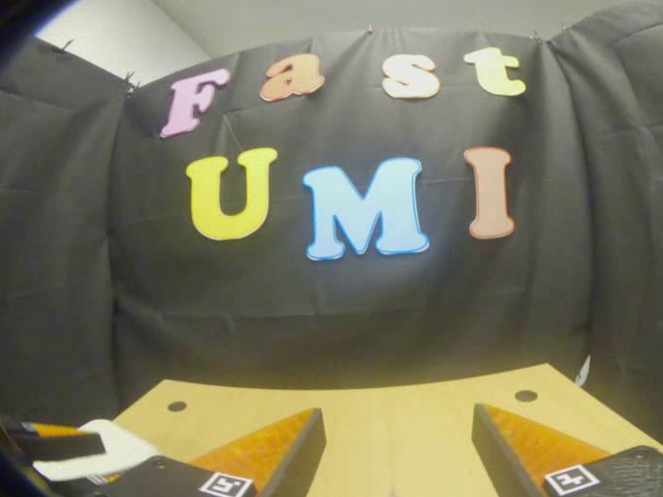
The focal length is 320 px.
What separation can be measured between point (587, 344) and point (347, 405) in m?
0.862

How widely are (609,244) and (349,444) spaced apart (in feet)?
3.261

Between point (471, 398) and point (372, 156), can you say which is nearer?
point (471, 398)

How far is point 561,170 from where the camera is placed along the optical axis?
807mm

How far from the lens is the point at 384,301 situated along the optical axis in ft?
2.788

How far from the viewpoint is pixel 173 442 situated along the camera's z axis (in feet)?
1.481

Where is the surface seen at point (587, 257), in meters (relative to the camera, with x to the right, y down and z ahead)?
(0.836, 0.019, 0.763)

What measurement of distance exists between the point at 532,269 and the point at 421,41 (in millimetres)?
1120

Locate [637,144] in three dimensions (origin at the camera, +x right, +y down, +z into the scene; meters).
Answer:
(0.920, -0.413, 0.550)

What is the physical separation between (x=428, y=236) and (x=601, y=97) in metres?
0.933

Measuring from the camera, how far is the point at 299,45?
102.4 cm

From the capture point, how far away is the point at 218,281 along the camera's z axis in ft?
3.056

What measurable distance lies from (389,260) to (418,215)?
0.174m

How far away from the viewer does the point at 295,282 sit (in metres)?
0.894

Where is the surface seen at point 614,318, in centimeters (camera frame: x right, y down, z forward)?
(87.0, 23.9, 63.7)

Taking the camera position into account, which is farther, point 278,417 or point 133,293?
point 133,293

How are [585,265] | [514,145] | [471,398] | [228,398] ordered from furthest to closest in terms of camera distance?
[514,145], [585,265], [228,398], [471,398]

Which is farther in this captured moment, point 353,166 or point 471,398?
point 353,166

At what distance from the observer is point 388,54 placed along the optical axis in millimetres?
980

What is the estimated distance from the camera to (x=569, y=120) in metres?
0.815

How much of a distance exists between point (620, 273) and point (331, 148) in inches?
40.46

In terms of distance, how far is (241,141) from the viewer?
0.977 m

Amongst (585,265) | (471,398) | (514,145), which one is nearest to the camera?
(471,398)
